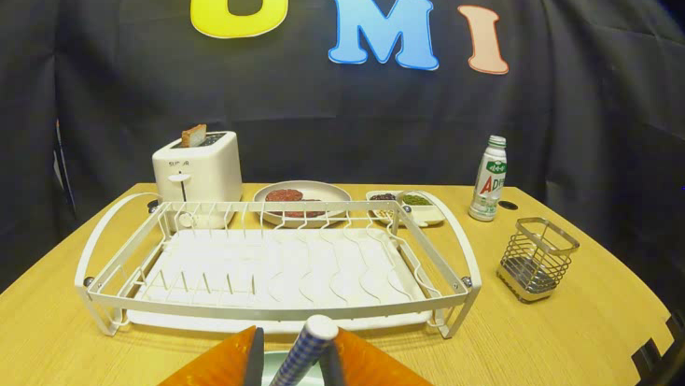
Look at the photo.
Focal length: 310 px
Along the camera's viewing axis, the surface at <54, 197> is 63.6cm out.
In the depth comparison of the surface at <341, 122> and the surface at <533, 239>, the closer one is the surface at <533, 239>.
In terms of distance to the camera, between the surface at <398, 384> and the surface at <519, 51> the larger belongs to the surface at <519, 51>.
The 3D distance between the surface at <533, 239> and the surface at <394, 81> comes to 66.7cm.
